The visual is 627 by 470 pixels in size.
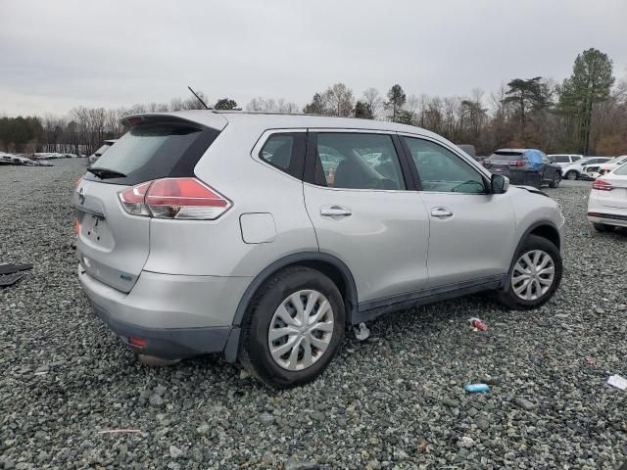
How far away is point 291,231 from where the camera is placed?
109 inches

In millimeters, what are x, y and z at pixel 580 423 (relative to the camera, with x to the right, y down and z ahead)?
(1532, 1082, 2703)

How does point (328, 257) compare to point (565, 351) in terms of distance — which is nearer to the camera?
point (328, 257)

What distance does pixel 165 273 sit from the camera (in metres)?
2.49

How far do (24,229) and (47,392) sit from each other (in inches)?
273

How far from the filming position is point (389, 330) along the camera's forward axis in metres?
3.97

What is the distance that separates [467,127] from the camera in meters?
63.1

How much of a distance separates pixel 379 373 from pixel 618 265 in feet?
15.6

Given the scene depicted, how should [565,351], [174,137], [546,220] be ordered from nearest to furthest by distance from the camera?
[174,137]
[565,351]
[546,220]

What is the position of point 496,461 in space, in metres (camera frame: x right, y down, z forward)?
(0.93, 1.15, 2.39)

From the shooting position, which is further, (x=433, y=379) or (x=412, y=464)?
(x=433, y=379)

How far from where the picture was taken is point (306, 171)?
2979 millimetres

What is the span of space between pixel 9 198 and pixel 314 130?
14893 millimetres

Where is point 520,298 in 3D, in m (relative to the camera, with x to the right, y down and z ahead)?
(1.92, 0.58, 4.36)

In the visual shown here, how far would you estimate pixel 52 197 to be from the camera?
14852 millimetres

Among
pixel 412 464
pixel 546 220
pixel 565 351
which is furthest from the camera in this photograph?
pixel 546 220

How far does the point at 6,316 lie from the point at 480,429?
4003mm

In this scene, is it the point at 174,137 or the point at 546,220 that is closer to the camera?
the point at 174,137

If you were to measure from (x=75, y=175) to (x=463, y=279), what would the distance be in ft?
92.5

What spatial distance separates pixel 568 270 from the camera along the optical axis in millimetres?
5988

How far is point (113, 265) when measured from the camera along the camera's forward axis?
2.72m

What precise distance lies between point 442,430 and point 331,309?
950 millimetres

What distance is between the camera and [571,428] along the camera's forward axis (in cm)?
266
